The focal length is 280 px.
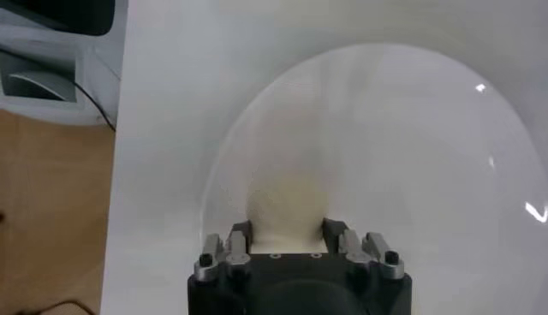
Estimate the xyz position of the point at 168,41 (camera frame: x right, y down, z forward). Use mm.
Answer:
(-94, -103, 243)

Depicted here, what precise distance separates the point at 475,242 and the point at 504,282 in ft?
0.179

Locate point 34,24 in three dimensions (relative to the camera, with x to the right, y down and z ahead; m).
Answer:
(-0.583, -0.328, 0.678)

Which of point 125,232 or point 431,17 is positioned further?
point 431,17

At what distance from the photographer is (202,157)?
249 millimetres

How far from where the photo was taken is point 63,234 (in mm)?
954

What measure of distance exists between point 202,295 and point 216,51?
196 millimetres

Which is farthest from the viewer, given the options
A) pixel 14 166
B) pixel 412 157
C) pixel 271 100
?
pixel 14 166

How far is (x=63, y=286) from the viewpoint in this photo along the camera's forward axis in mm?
959

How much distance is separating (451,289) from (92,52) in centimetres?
86.1

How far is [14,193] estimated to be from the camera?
93.1cm

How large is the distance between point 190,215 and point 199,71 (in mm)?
126

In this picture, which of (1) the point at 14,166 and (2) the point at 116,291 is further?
(1) the point at 14,166

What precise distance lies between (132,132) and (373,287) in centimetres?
21.7

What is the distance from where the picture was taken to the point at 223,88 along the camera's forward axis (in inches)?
9.83

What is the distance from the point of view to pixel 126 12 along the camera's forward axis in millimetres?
711

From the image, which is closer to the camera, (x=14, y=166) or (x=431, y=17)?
(x=431, y=17)

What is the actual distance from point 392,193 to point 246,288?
184 millimetres

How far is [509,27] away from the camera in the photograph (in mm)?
284

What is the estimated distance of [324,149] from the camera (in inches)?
10.10

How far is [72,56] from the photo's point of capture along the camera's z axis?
2.379ft

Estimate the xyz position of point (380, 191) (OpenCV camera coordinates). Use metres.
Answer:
(0.098, 0.029, 0.268)

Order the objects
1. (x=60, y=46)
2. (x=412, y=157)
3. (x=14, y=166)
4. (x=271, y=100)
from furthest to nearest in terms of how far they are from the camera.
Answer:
(x=14, y=166), (x=60, y=46), (x=412, y=157), (x=271, y=100)
